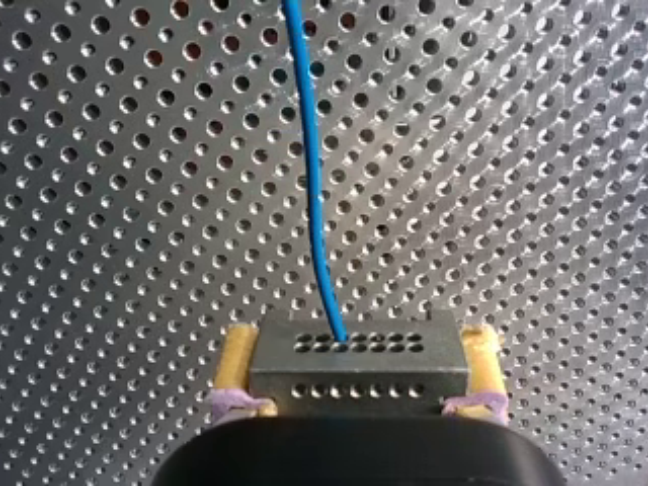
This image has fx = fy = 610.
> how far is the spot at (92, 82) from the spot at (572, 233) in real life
Approximately 28.6 cm.
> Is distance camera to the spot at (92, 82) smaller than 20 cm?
No.
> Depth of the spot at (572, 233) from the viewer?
Approximately 37.1 cm.
